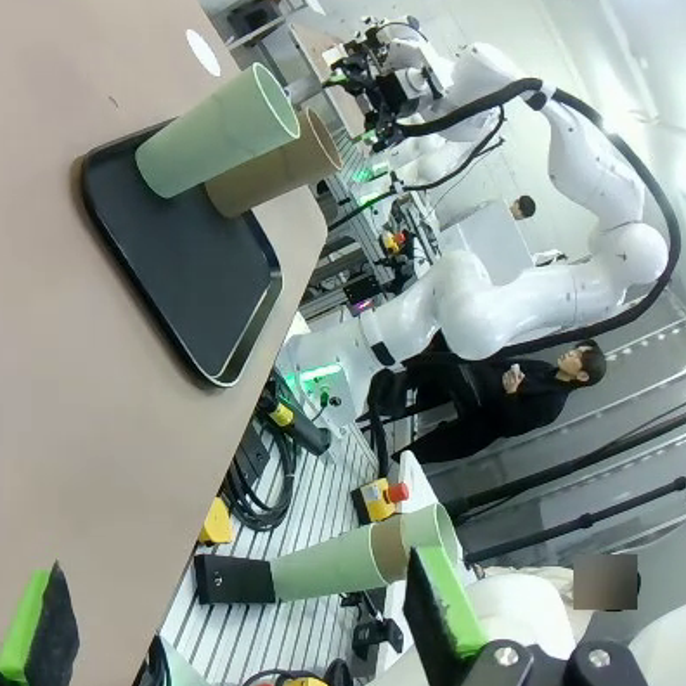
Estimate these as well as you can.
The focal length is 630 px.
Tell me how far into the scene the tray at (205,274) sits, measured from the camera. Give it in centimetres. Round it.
About 68 centimetres.
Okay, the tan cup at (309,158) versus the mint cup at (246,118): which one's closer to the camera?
The mint cup.
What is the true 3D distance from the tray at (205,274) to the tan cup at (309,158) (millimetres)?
About 184 millimetres.
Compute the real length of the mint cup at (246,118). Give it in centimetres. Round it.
About 17 centimetres.
